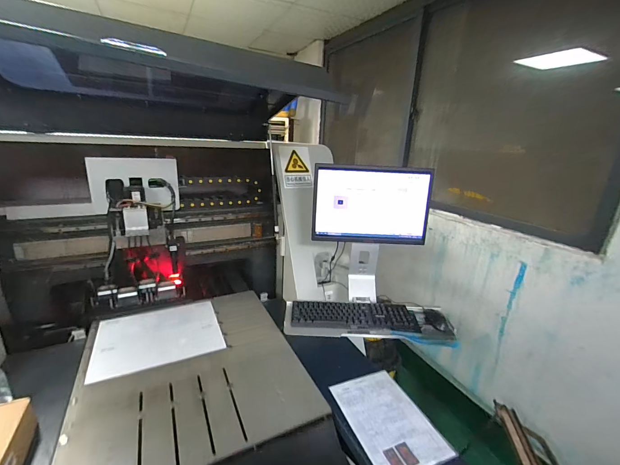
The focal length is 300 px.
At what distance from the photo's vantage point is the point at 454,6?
1663 mm

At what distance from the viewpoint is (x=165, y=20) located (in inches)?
88.37

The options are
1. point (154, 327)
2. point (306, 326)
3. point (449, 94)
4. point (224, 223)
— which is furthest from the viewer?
point (449, 94)

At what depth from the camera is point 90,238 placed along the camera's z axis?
131.3cm

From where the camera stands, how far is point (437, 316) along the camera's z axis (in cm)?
106.0

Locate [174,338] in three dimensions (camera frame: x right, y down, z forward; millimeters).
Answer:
(-502, 395, 1113)

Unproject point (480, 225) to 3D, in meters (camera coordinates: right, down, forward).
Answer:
(0.913, -0.038, 1.602)

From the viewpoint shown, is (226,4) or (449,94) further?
(226,4)

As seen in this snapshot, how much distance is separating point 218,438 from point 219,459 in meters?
0.06

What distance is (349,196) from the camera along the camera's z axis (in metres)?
1.11

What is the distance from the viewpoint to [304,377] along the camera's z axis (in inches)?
37.74

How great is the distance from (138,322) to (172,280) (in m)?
0.21

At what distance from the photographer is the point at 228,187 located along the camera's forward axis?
1.55 metres

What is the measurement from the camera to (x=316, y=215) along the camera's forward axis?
3.708 feet

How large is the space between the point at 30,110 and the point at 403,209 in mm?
1326

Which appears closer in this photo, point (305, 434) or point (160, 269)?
point (305, 434)

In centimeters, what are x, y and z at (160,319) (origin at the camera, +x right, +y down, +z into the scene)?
(-60.7, 35.3, 121.2)

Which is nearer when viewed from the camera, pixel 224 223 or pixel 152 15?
pixel 224 223

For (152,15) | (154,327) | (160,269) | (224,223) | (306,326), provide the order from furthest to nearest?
(152,15) → (224,223) → (160,269) → (154,327) → (306,326)

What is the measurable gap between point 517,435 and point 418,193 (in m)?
0.91

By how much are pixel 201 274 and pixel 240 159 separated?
2.237 feet

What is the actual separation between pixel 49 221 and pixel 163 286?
0.52m

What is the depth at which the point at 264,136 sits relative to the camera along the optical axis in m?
1.41
